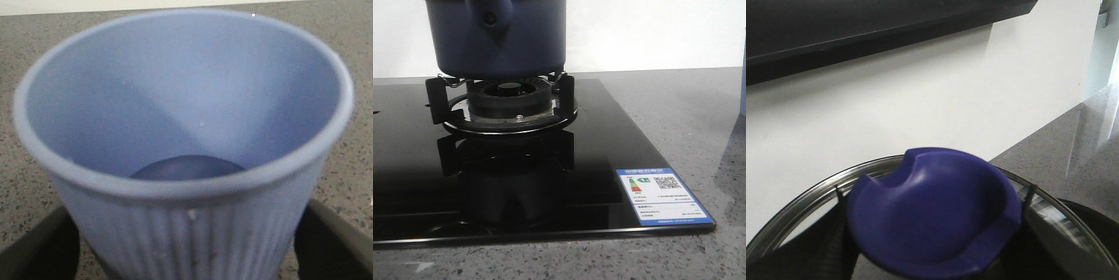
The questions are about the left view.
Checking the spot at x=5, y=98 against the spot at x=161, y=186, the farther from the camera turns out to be the spot at x=5, y=98.
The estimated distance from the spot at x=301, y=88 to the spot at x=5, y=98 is twenty-five centimetres.
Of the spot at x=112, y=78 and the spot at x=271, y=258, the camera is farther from the spot at x=112, y=78.
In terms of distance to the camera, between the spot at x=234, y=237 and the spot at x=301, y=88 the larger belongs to the spot at x=301, y=88.
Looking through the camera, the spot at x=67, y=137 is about ten centimetres away.
